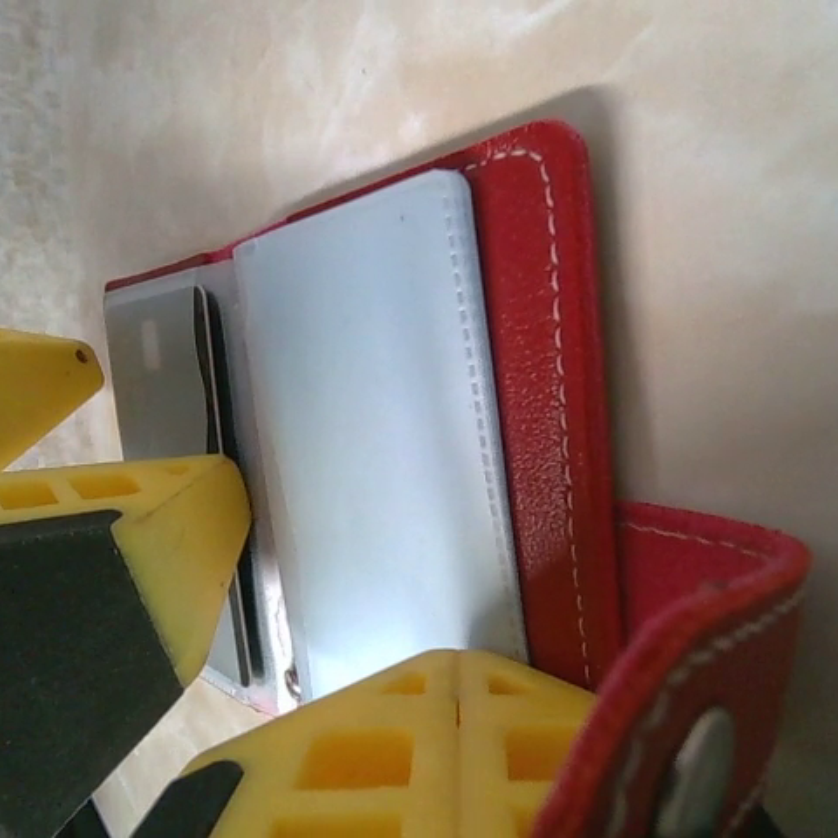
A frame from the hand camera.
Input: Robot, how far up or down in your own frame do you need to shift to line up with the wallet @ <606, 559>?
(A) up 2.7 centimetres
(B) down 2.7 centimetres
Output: A
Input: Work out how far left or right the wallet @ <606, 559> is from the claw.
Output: Right 1.5 centimetres.
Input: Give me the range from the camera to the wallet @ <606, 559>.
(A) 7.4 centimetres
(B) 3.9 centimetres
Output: A
